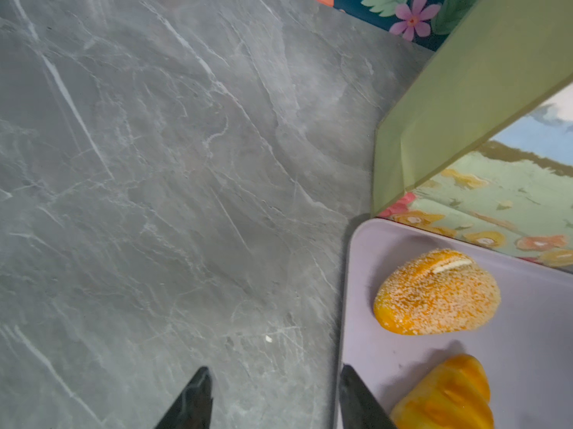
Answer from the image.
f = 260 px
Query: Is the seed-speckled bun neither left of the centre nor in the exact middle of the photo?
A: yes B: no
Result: A
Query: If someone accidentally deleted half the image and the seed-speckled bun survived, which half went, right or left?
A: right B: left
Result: B
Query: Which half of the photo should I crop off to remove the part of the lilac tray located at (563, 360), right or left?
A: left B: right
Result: B
